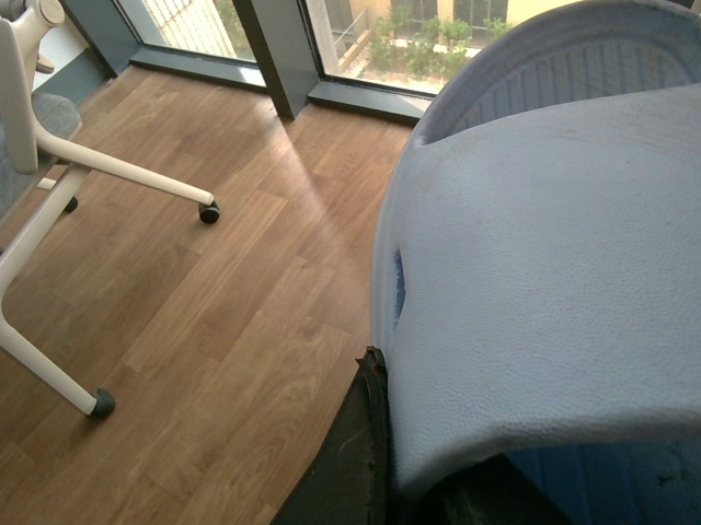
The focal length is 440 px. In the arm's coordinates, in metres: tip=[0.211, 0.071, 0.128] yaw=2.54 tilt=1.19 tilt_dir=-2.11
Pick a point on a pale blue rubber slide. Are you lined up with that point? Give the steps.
Pale blue rubber slide: pixel (548, 252)
Spot straight below the gripper: (387, 359)
Error right in the image ≈ 0.026 m
Error up in the image ≈ -0.003 m
Image right, in the arm's axes = (cos(yaw), sin(yaw)) = (cos(2.54), sin(2.54)) = (-0.824, 0.566)
Image up, in the arm's axes = (-sin(yaw), cos(yaw)) = (-0.566, -0.824)
Move = error right × image right + error up × image up = 0.026 × (-0.824, 0.566) + (-0.003) × (-0.566, -0.824) = (-0.020, 0.017) m
New position = tip + move = (0.211, 0.071) + (-0.020, 0.017) = (0.191, 0.088) m
Length of the move = √((-0.020)² + 0.017²) = 0.026 m
Lined up (within 0.02 m)? 0.026 ≥ 0.02, so no
